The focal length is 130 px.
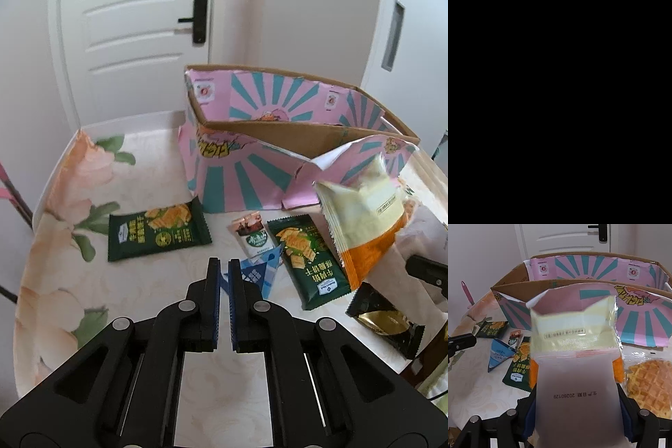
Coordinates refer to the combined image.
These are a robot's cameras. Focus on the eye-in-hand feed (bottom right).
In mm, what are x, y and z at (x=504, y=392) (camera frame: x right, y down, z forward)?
(-85, 80, 173)

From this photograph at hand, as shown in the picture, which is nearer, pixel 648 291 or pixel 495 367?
pixel 648 291

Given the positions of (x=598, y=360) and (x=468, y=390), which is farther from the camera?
(x=468, y=390)

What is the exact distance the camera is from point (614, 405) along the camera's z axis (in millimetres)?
74

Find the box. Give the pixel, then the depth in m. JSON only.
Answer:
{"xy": [642, 318], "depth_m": 0.160}

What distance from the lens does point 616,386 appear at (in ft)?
0.272

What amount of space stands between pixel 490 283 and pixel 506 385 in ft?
3.224

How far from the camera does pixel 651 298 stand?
133 millimetres

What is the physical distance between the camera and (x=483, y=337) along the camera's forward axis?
28.1 centimetres

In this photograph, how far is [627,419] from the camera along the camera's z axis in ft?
0.201

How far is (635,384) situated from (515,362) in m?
0.173

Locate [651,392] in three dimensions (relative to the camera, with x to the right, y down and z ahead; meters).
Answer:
(0.101, 0.061, 0.114)

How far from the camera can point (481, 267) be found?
2.524ft

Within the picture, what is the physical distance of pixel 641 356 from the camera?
0.176 m

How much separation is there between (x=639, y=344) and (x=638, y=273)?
0.182m

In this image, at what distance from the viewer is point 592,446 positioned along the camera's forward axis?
0.194 ft

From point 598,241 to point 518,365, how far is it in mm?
1091

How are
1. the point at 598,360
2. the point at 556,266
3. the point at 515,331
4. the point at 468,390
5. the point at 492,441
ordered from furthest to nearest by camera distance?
the point at 556,266 → the point at 515,331 → the point at 468,390 → the point at 492,441 → the point at 598,360

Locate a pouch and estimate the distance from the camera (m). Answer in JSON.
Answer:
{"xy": [576, 388], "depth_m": 0.086}
